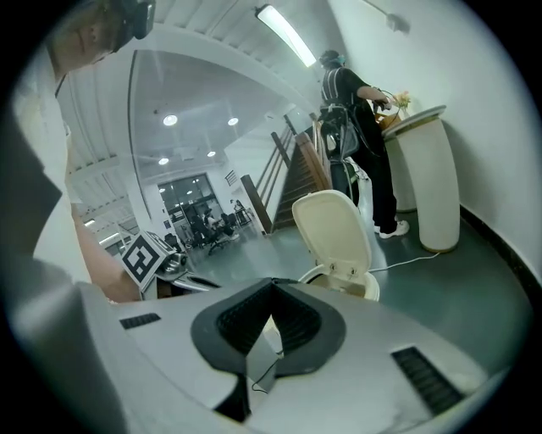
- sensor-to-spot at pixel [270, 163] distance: 350 centimeters
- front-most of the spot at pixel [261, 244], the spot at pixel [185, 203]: the spot at pixel [261, 244]
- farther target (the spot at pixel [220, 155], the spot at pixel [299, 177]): the spot at pixel [220, 155]
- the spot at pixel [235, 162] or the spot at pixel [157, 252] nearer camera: the spot at pixel [157, 252]
